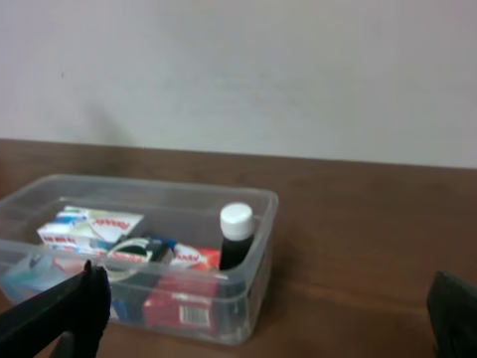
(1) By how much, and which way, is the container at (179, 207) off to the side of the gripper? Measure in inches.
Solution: left 4.3 in
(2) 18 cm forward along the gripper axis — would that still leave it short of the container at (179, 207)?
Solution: yes
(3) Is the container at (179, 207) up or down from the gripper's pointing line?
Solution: down
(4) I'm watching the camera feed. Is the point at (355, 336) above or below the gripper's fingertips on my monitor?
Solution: below
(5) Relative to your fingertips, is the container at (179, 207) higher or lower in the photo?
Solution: higher
